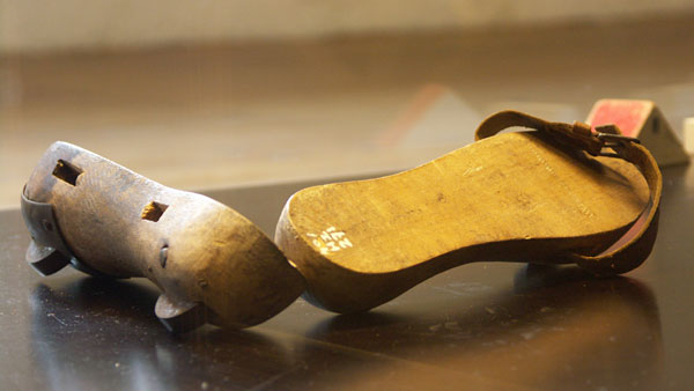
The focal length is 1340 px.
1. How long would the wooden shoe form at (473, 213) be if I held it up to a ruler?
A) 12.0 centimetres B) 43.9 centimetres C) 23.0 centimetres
C
